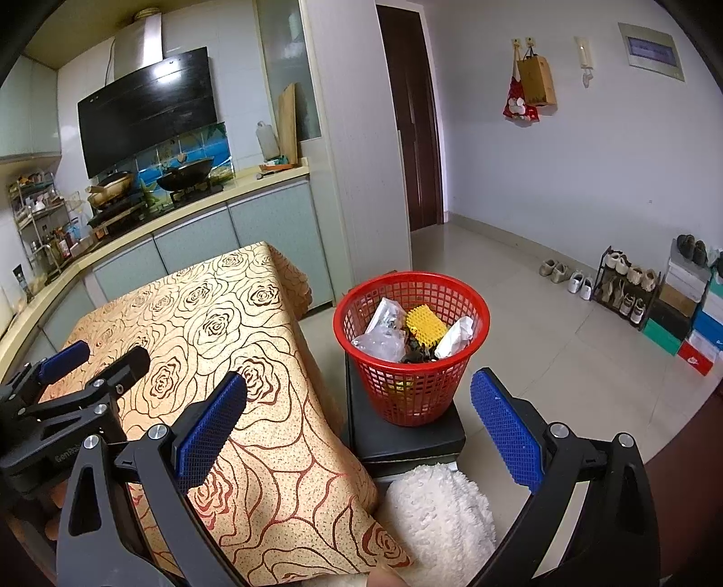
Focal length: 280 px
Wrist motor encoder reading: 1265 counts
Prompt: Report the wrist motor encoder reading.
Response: 1265 counts

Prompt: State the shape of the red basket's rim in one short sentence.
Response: The rim of the red basket is round.

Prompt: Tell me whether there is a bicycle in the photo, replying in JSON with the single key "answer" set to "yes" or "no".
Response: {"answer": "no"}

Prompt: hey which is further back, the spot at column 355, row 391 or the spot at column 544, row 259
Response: the spot at column 544, row 259

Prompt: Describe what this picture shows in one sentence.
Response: Black grippers with blue pads are held in front of a red plastic basket of assorted items, beside a table with a rose-patterned cloth, with a kitchen counter and rows of shoes in the background.

